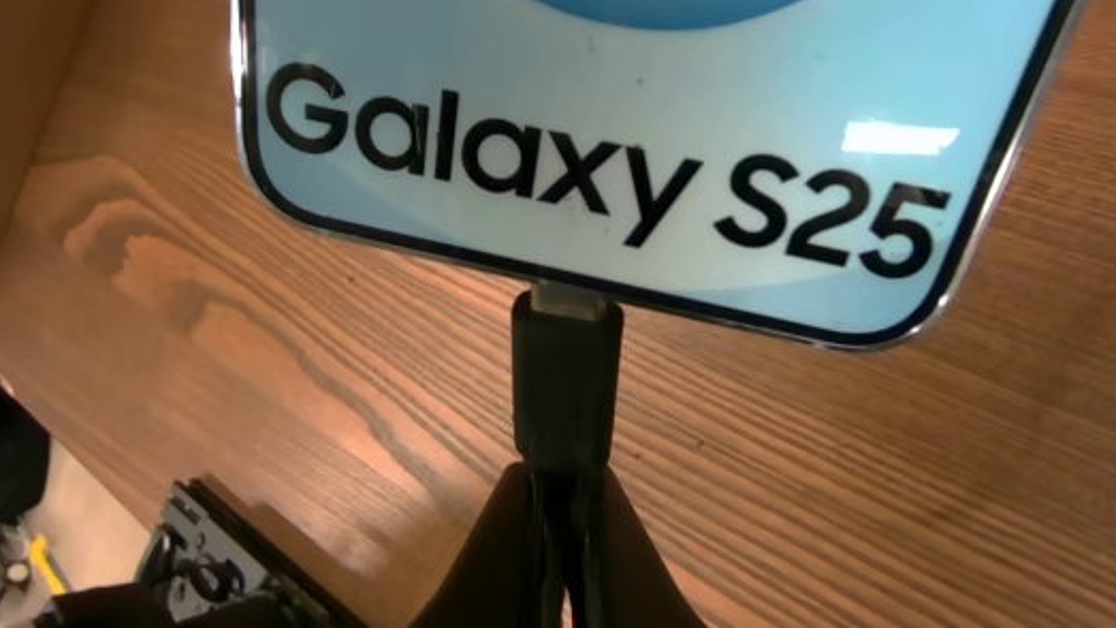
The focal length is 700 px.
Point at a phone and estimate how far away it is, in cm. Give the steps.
Pixel: (641, 80)
Opposite edges: (237, 103), (1033, 103)
Apparent size = 1033 − 237 = 796 px
Physical size ≈ 7.3 cm
Depth = focal length × physical size ÷ apparent size = 700 × 7.3 ÷ 796 = 6.4 cm
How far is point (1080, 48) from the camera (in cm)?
30.6
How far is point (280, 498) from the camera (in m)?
0.466
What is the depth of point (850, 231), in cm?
6.3
